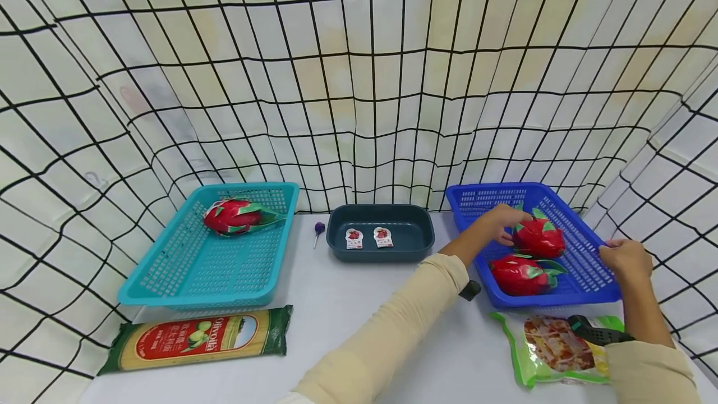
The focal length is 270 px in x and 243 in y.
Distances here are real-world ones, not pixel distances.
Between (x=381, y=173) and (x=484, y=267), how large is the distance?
0.335 meters

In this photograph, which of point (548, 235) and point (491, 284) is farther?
point (548, 235)

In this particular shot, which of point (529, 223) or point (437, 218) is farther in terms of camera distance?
point (437, 218)

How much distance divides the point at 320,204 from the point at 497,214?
457mm

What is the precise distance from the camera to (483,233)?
442 mm

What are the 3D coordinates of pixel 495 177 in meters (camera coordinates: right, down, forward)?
(0.314, -0.068, 0.694)

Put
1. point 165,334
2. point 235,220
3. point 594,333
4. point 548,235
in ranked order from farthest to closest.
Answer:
point 235,220 > point 548,235 > point 165,334 > point 594,333

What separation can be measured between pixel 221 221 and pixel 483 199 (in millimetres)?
638

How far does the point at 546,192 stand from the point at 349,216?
0.496m

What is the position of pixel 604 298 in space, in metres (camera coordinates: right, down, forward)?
(0.394, 0.181, 0.462)

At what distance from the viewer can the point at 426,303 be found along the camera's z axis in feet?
1.118

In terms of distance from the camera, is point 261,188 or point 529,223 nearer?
point 529,223

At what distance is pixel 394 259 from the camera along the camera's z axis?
0.635 meters

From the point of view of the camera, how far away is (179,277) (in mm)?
566

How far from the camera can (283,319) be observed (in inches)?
19.94

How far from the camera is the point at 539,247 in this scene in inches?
22.24

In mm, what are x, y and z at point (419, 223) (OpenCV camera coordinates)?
(123, 63, 702)

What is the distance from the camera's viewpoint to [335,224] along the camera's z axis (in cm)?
69.4

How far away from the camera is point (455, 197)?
26.50 inches

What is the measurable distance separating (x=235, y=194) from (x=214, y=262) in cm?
19.2

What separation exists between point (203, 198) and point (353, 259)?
0.410 m

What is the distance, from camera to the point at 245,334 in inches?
18.69

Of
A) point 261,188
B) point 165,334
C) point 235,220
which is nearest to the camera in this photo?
point 165,334
